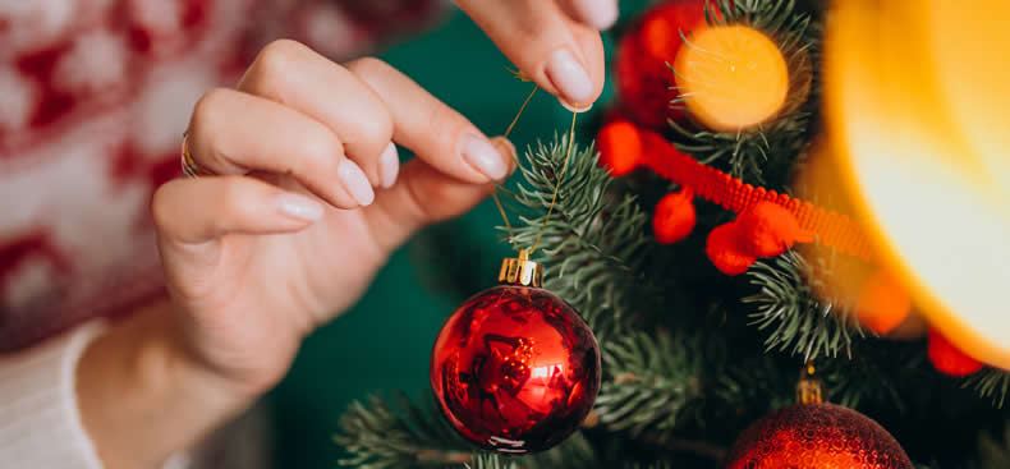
**open gripper how much for the ornament string loop seen at [555, 187]?
(A) 1.9 cm (B) 3.3 cm**
A

**i need the depth for the ornament string loop seen at [555, 187]
(A) 45.4 cm (B) 20.9 cm (C) 4.5 cm (D) 9.7 cm**
B

